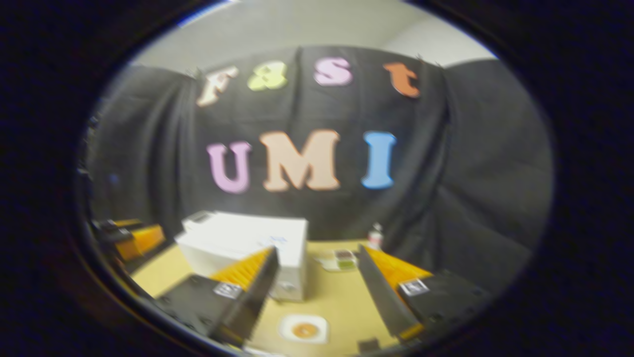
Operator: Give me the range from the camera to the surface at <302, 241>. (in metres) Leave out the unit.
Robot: 0.447
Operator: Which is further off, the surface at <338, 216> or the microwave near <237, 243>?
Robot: surface at <338, 216>
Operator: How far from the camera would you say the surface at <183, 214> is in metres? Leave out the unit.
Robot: 0.656
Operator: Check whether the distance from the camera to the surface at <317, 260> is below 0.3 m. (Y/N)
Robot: N
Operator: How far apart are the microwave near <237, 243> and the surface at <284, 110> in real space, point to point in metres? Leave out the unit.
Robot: 0.665
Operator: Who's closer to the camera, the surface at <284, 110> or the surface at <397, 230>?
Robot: surface at <284, 110>
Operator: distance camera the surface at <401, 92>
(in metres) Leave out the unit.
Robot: 0.645
